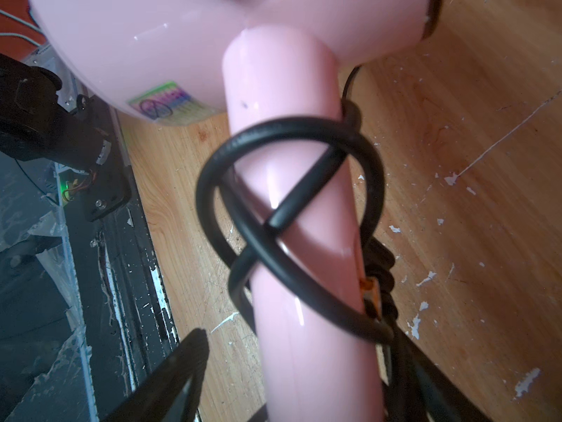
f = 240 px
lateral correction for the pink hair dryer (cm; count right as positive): -3.7
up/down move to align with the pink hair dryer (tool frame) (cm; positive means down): -9.3
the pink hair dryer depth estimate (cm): 7.2
